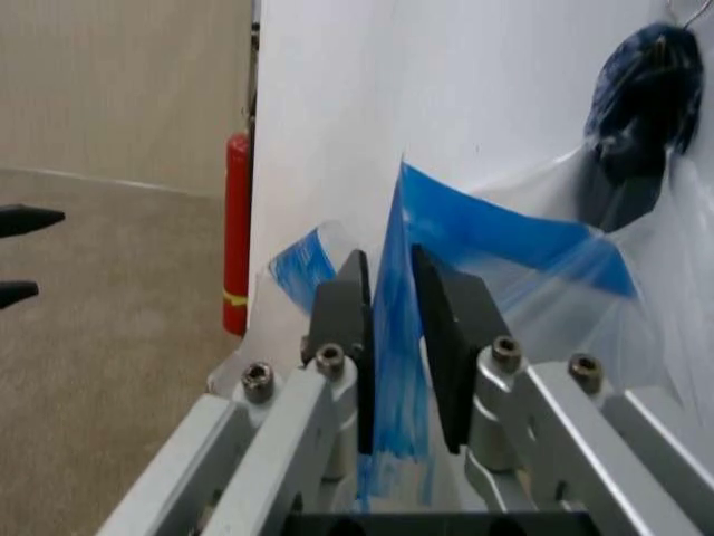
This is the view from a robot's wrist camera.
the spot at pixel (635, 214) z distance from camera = 21.2 centimetres.
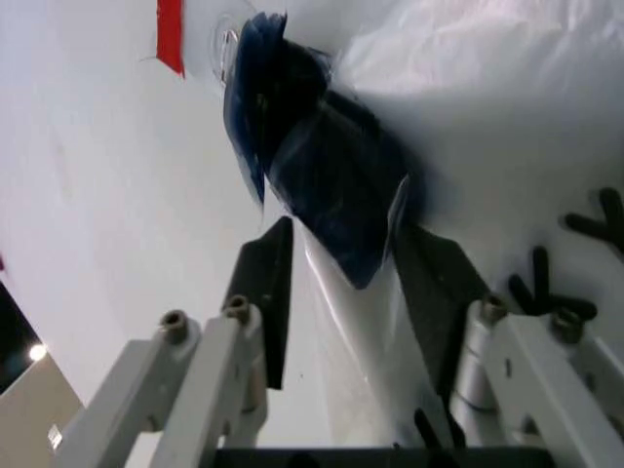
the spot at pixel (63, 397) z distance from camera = 178.7 centimetres.
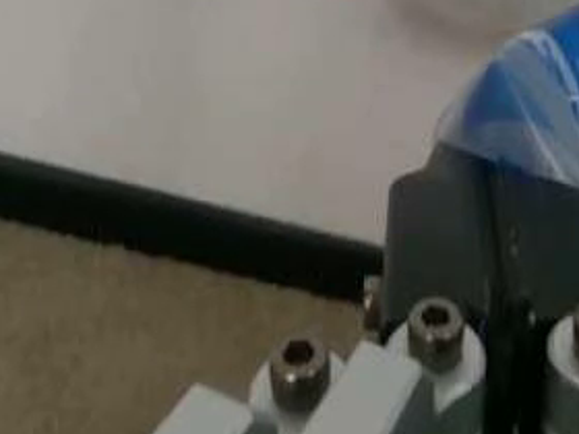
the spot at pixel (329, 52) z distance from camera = 48.5 centimetres.
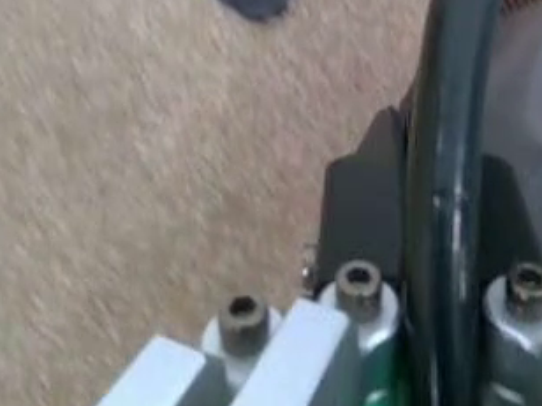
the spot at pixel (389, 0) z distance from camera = 33.8 centimetres.
